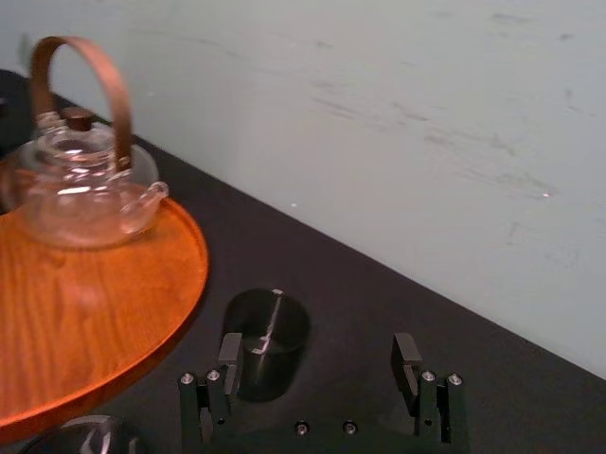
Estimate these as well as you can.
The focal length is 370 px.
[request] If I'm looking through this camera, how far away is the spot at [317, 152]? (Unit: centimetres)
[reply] 46.0 cm from the camera.
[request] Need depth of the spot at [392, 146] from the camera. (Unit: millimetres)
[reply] Its depth is about 409 mm.
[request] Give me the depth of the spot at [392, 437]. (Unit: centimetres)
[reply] It's roughly 12.1 cm from the lens.
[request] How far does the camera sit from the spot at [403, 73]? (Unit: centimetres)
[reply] 37.5 cm.
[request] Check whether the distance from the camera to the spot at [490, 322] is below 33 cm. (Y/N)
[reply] N
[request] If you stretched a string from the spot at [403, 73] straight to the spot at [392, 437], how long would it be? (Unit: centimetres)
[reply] About 34.9 cm apart.
